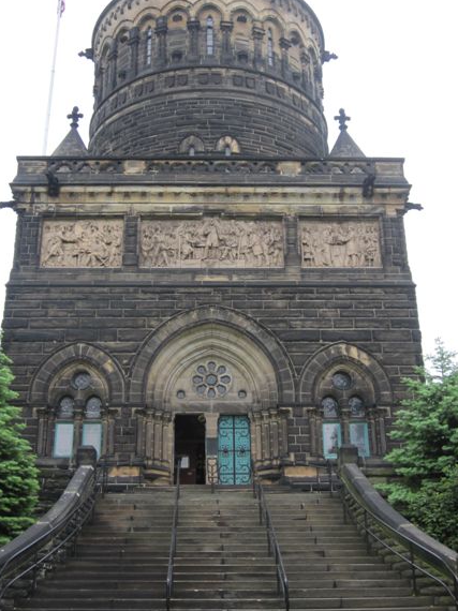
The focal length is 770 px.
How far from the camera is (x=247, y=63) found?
2611cm

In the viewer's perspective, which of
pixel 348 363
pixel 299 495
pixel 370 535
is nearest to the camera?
pixel 370 535

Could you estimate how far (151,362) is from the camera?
19534mm

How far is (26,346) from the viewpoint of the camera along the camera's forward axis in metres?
19.6

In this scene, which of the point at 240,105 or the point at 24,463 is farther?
the point at 240,105

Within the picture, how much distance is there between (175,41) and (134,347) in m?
12.3

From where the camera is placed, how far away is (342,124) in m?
24.8

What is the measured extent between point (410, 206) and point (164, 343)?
26.6 ft

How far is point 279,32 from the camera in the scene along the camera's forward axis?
27.3 meters

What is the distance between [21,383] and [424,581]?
11051 millimetres

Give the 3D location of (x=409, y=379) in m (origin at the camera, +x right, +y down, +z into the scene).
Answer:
(4.26, 1.76, 18.19)

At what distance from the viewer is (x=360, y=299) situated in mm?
20358

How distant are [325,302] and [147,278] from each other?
4.77 meters

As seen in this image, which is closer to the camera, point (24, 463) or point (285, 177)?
point (24, 463)

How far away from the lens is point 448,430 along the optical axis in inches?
629

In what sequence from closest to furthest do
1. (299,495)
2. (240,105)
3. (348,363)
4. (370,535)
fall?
(370,535) → (299,495) → (348,363) → (240,105)

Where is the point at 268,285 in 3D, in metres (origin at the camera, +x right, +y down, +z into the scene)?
(1.05, -0.53, 20.32)

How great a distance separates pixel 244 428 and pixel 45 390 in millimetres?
5154

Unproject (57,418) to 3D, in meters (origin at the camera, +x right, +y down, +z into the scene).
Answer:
(-4.33, 2.85, 19.30)

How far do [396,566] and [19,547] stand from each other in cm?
622

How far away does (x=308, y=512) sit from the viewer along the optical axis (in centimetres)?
1568

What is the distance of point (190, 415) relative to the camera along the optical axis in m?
20.1

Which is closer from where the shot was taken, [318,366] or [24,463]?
[24,463]
